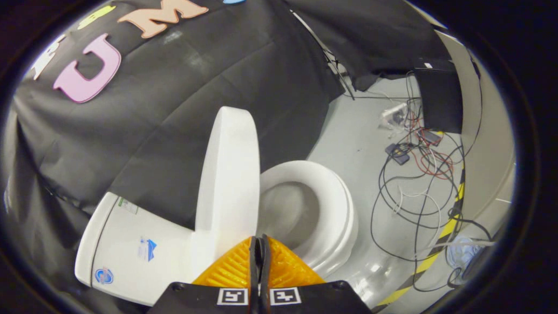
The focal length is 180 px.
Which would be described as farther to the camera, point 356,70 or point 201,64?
point 356,70

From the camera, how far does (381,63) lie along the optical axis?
97.6cm

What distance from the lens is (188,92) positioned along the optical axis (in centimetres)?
55.0

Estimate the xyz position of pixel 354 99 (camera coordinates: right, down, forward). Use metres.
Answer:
(0.604, -0.532, 1.255)

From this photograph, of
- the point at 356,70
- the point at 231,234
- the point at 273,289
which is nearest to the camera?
the point at 273,289

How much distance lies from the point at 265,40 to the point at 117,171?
0.893m

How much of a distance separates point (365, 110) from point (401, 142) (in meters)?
0.466

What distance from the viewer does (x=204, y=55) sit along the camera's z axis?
53.6 centimetres

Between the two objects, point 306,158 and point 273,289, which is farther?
point 306,158

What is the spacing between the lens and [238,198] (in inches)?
5.22

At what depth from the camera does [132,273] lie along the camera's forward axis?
0.173 m

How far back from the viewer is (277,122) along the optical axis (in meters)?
0.799

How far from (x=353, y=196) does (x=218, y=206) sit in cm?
60.9

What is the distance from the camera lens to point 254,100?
707mm

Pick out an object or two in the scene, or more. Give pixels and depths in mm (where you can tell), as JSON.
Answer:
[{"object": "white tank", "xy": [128, 246], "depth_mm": 225}, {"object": "glossy grey floor", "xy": [355, 138], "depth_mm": 899}, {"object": "open toilet seat", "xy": [330, 198], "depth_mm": 288}, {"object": "black cloth wall", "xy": [155, 112], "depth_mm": 502}, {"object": "toilet lid", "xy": [229, 170]}]

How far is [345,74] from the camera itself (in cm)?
121.8

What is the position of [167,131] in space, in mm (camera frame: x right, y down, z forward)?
(-401, -117, 546)

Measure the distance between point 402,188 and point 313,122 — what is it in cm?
59.6
